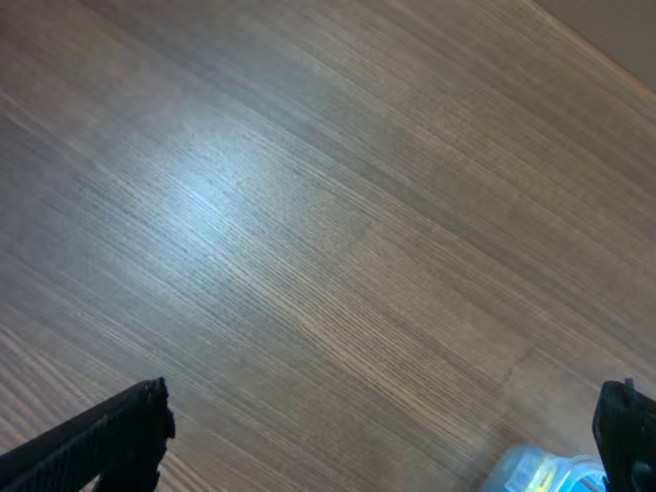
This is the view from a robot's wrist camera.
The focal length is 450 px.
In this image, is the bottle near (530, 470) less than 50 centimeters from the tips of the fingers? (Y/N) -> Y.
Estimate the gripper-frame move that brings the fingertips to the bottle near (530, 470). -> 11.4 centimeters to the right / 23.8 centimeters down / 16.3 centimeters forward.
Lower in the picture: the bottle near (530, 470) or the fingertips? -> The bottle near (530, 470).
